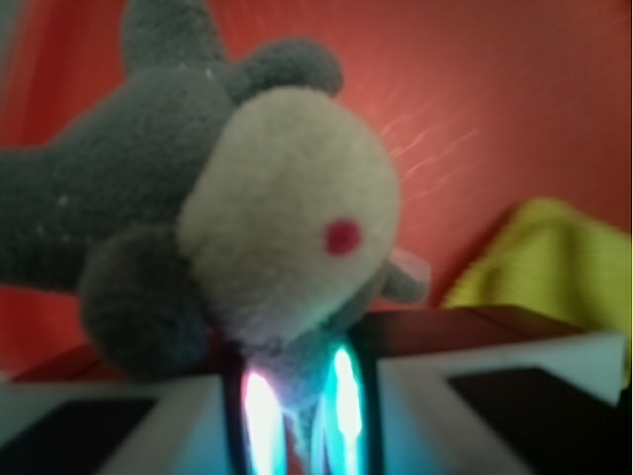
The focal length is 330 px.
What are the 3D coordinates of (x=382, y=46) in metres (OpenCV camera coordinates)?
(0.031, -0.075, 0.122)

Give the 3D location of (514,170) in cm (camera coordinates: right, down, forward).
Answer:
(8.4, -2.8, 12.4)

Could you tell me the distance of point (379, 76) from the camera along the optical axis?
0.403 feet

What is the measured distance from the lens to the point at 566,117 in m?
0.12

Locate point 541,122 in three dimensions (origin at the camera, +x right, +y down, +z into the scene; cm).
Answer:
(9.6, -4.8, 12.2)

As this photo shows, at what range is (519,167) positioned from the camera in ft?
0.41

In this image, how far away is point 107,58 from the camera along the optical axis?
0.400 ft

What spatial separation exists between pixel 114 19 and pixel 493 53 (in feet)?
0.49

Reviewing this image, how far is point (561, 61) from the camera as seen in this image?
0.12 meters

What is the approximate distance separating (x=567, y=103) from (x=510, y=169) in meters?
0.04

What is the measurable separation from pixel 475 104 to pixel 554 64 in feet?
0.13

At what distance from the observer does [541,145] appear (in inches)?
4.84

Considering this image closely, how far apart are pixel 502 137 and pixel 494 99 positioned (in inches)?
0.59

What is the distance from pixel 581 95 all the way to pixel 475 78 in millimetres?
47

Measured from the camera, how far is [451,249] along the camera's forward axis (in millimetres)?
127

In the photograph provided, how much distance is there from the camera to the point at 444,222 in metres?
0.13

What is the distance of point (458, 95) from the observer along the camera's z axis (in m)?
0.12

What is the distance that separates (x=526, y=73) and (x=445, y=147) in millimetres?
46
